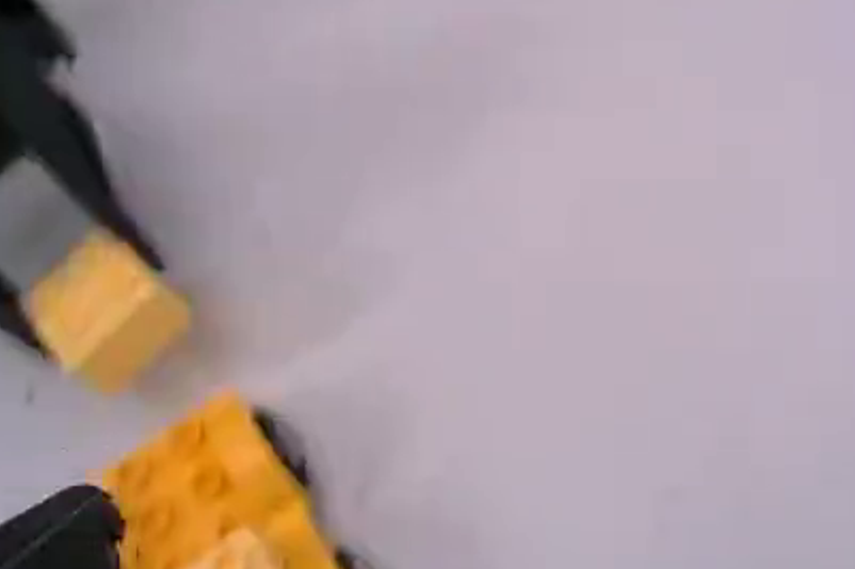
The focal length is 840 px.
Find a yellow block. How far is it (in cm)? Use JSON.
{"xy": [101, 310], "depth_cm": 22.4}
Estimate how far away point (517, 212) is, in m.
0.29
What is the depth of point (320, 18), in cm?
35.7
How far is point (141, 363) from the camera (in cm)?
23.2
